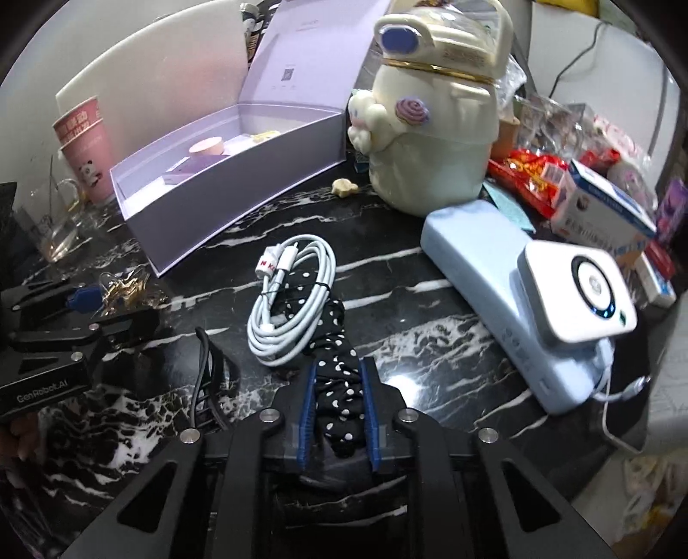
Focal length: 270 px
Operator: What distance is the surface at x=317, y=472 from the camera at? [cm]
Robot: Approximately 10.1cm.
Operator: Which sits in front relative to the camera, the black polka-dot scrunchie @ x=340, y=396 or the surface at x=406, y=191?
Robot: The black polka-dot scrunchie @ x=340, y=396 is closer.
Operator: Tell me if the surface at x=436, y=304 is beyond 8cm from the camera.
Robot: yes
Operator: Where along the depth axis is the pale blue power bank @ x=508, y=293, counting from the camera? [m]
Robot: Somewhere near 0.121m.
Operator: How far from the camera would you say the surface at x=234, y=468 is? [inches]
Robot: About 2.1in from the camera.
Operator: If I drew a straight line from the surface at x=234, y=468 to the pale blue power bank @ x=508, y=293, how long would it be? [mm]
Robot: roughly 143mm
